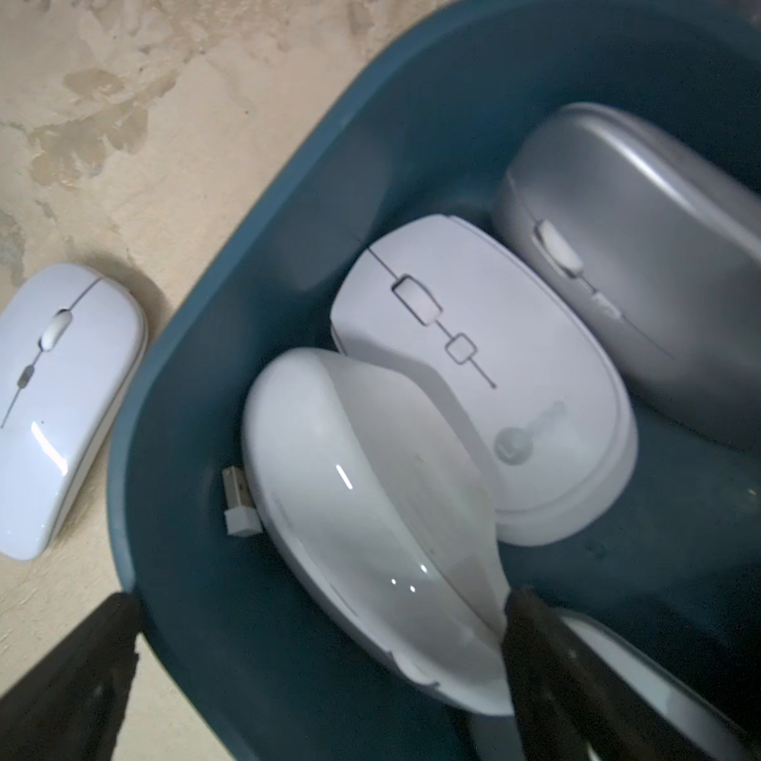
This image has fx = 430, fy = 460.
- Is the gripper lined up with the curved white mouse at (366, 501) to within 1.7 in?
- yes
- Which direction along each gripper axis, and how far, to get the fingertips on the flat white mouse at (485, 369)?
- 4 cm right, then 4 cm up, then 4 cm forward
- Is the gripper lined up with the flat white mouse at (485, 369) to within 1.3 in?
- no
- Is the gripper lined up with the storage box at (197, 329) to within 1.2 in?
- no
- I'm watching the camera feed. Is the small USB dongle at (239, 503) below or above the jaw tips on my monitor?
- above
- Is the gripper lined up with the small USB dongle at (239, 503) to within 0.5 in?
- no
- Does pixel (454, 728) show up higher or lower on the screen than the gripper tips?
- lower
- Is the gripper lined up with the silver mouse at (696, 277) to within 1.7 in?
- no
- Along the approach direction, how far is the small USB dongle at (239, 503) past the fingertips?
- 3 cm
